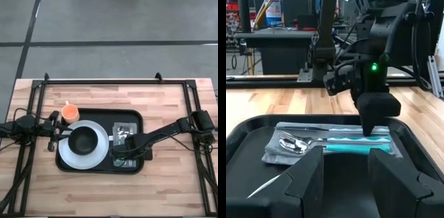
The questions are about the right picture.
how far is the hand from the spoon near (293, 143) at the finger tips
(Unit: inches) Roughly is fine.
11 inches
